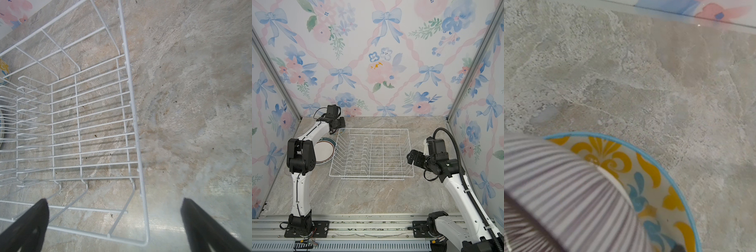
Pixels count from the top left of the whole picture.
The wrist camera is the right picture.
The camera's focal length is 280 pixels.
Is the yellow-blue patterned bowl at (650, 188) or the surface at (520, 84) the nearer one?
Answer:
yellow-blue patterned bowl at (650, 188)
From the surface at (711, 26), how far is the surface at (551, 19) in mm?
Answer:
128
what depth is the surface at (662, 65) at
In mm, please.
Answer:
211
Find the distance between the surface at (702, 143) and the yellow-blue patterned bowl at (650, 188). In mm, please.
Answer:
72
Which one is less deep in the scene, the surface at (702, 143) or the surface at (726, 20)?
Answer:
surface at (702, 143)
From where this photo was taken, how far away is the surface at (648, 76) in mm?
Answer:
208
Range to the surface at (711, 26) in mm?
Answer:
221
